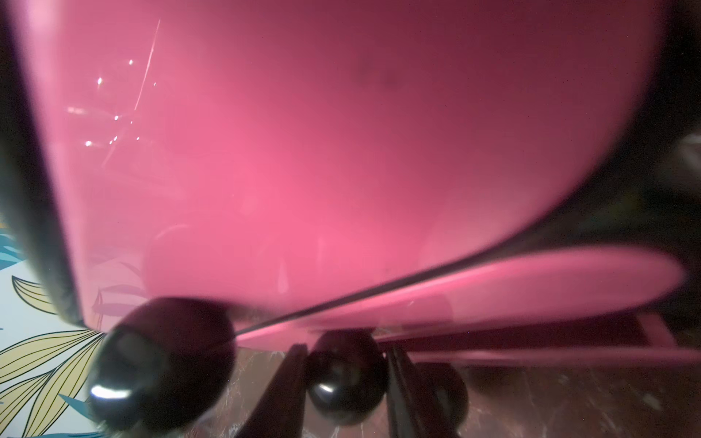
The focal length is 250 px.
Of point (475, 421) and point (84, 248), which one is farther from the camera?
point (475, 421)

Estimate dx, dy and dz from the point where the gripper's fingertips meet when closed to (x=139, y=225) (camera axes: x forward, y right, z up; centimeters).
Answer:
(-4.6, -4.1, 4.9)

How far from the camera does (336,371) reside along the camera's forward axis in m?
0.08

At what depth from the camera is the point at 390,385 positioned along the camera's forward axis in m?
0.08

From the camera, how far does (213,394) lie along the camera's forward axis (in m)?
0.06

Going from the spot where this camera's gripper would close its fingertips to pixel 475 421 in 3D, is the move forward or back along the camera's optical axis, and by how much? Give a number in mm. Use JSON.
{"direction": "forward", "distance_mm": 39}

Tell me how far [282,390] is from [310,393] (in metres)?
0.02

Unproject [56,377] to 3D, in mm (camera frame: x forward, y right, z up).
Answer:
(448, -523, -276)

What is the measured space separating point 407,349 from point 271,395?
0.188 feet

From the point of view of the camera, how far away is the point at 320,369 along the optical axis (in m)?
0.08

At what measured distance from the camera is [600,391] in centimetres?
10.5

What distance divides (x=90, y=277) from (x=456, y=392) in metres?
0.15

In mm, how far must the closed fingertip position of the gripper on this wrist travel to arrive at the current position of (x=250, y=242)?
67

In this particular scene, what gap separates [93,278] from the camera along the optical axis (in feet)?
0.22

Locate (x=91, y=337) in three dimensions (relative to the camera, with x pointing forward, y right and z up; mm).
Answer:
(479, -491, -222)

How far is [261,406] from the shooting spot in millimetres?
64

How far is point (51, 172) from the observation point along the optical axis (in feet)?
0.14

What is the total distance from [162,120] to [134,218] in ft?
0.07

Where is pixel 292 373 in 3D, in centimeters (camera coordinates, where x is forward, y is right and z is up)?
(7.6, -1.6, -4.6)

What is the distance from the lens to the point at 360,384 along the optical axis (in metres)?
0.08

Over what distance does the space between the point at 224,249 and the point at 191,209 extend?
0.01 metres

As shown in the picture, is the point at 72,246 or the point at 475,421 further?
the point at 475,421

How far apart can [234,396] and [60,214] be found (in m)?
0.42
